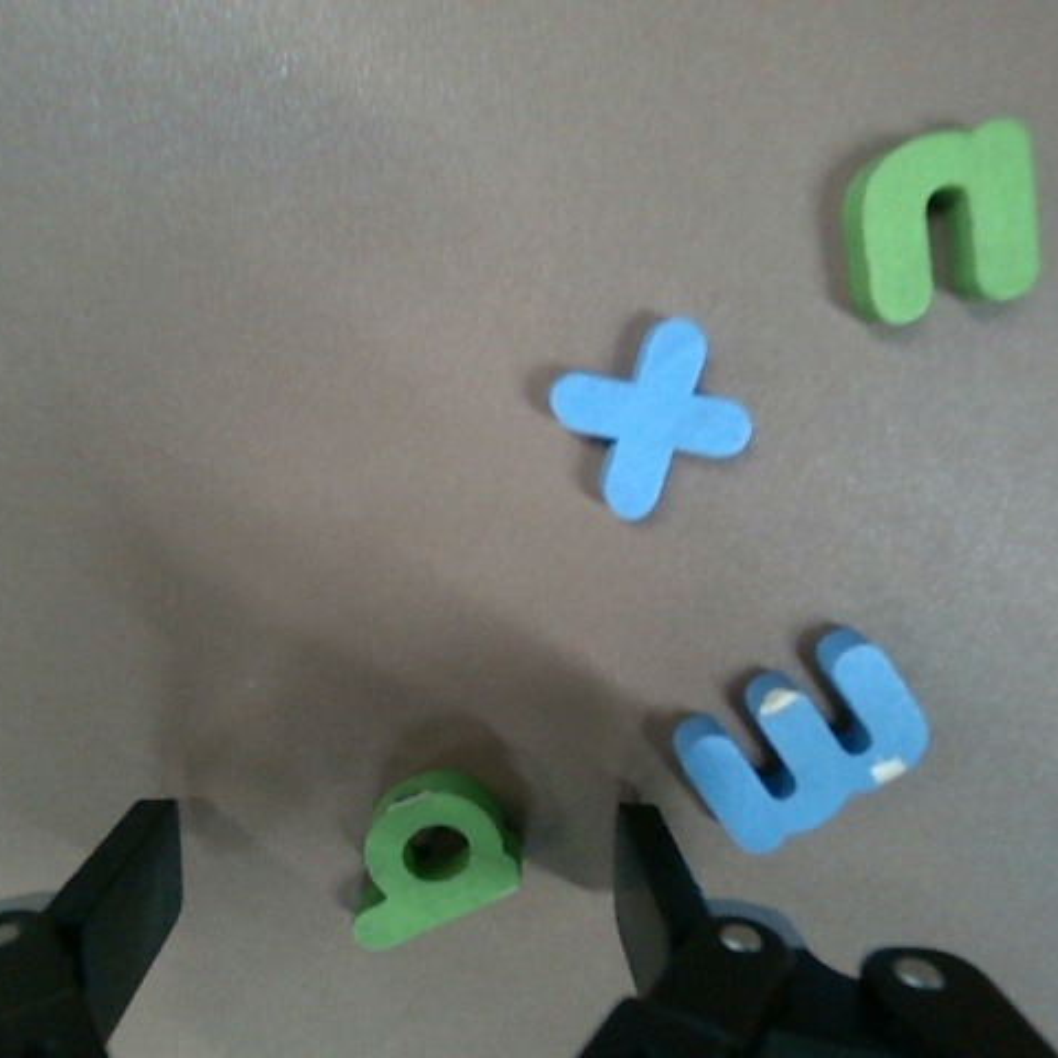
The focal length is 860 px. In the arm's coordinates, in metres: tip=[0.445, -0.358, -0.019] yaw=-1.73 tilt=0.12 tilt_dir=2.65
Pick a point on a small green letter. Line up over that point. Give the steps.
Small green letter: pixel (439, 860)
Going straight down, the gripper lands at: (396, 861)
Offset right in the image ~ 0.009 m
Offset up in the image ~ 0.008 m
Image right, in the arm's axes = (cos(yaw), sin(yaw)) = (cos(-1.73), sin(-1.73)) = (-0.159, -0.987)
Image up, in the arm's axes = (-sin(yaw), cos(yaw)) = (0.987, -0.159)
Move = offset right * image right + offset up * image up = 0.009 * (-0.159, -0.987) + 0.008 * (0.987, -0.159) = (0.006, -0.010) m
Goal = tip + move = (0.445, -0.358) + (0.006, -0.010) = (0.451, -0.368) m
Distance to move = sqrt(0.006**2 + (-0.010)**2) = 0.012 m
Lined up before the move (within 0.02 m)? 0.012 < 0.02, so yes
